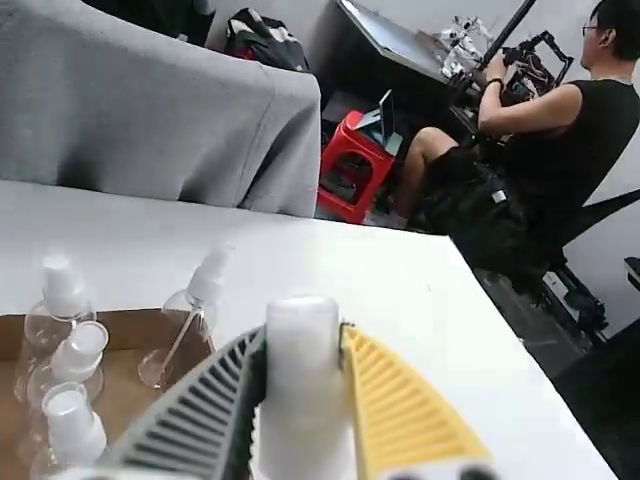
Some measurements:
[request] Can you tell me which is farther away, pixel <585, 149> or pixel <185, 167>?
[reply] pixel <585, 149>
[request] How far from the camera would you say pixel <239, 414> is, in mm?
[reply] 92
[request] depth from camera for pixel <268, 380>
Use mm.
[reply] 117
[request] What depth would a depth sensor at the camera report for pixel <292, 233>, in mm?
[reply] 611
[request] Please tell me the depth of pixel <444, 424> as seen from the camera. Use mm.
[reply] 89
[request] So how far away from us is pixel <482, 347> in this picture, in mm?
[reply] 614
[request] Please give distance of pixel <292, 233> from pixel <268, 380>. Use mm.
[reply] 497
